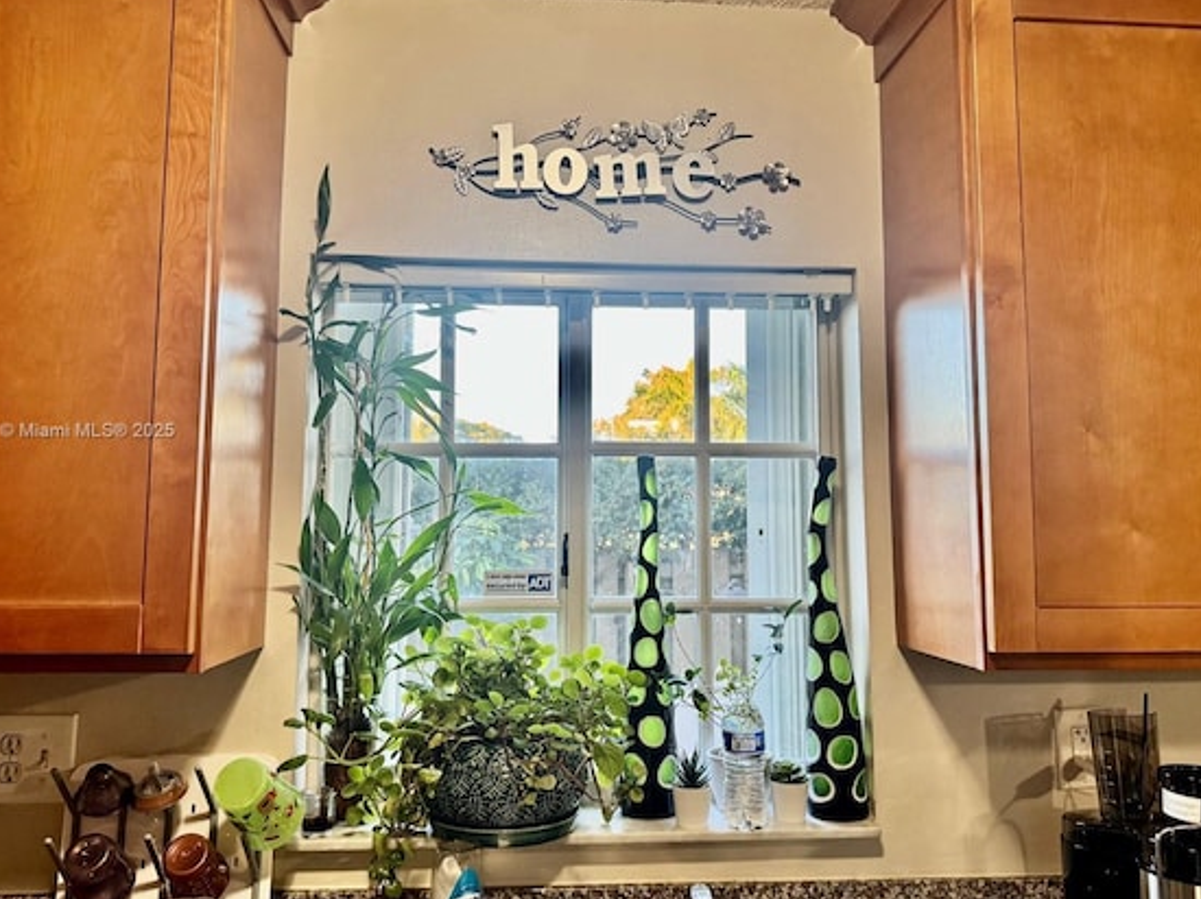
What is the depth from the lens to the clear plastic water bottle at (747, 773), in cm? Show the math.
Edge pixels: (742, 702), (748, 829)
Real span parallel to the image plane: about 21.8 cm
Span in the image = sqrt((748 - 742)^2 + (829 - 702)^2) = 127 px
Focal length: about 780 px
Distance from the camera = focal length * real span / span in the image = 780 * 21.8 / 127 = 133.9 cm
